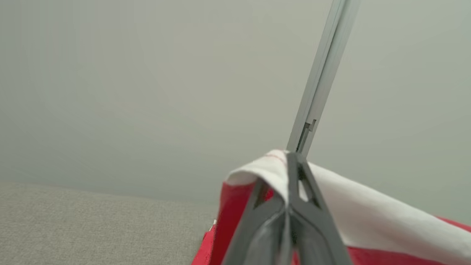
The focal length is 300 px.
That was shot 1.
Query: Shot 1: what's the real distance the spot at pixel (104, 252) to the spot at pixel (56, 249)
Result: 0.044 meters
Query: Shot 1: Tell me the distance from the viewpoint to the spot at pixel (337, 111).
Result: 0.673 meters
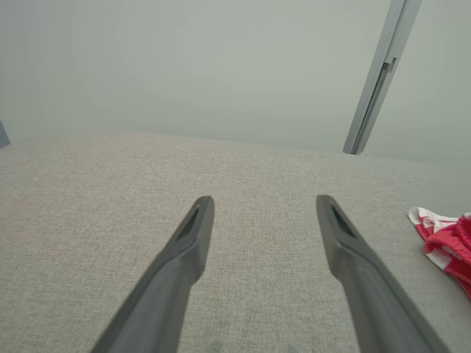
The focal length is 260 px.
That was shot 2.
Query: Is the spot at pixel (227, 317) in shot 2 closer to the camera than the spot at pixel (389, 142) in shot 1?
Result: Yes
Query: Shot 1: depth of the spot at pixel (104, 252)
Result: 0.351 meters
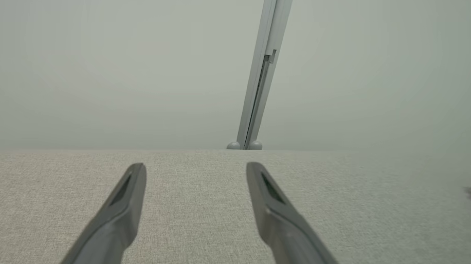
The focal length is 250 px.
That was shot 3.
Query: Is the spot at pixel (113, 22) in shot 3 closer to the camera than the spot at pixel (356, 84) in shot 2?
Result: Yes
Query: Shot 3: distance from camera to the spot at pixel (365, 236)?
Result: 0.272 meters
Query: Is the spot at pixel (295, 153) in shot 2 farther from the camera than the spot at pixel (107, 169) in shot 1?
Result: No
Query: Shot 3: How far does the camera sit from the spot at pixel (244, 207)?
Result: 0.280 meters
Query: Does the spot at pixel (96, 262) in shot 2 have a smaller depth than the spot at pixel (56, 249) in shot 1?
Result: Yes
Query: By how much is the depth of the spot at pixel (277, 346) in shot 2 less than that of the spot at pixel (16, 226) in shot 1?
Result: 0.217 meters
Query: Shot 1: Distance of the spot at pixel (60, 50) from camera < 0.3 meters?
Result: No
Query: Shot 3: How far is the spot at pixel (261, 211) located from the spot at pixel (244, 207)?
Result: 0.207 meters
